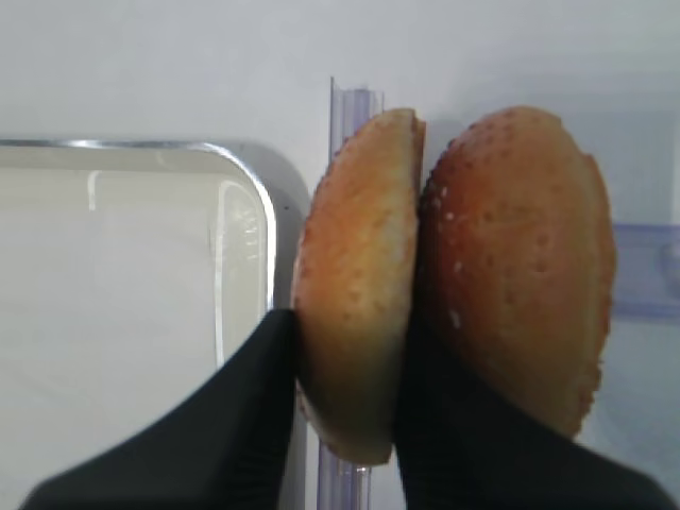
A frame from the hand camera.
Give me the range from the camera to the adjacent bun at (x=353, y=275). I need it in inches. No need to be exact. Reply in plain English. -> 4 inches or so.
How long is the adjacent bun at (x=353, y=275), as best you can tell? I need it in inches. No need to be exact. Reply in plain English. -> 3 inches end to end.
